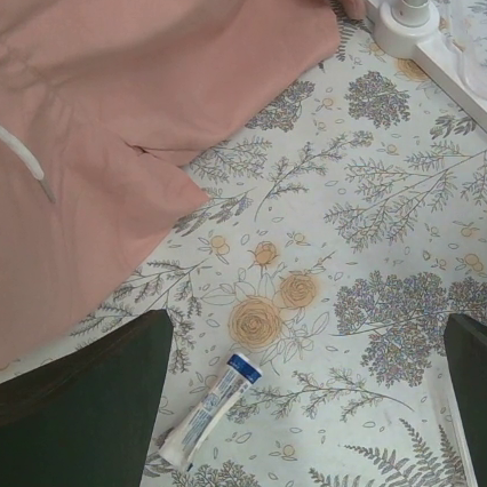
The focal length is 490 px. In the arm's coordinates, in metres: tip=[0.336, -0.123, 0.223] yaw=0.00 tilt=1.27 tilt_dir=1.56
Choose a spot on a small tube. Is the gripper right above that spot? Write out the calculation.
Small tube: at (188, 437)
Spot straight below the gripper: (294, 405)
Error right in the picture ~ -0.070 m
Error up in the picture ~ -0.023 m
Picture right, in the arm's axes = (cos(yaw), sin(yaw)) = (cos(0.00), sin(0.00)) = (1.000, 0.000)
Picture up, in the arm's axes = (-sin(yaw), cos(yaw)) = (0.000, 1.000)
Move = error right * picture right + error up * picture up = -0.070 * (1.000, 0.000) + (-0.023) * (0.000, 1.000) = (-0.070, -0.023) m
Target = tip + move = (0.336, -0.123) + (-0.070, -0.023) = (0.266, -0.146) m
Distance to move = sqrt((-0.070)**2 + (-0.023)**2) = 0.074 m
Lined up (within 0.02 m)? 0.074 >= 0.02, so no
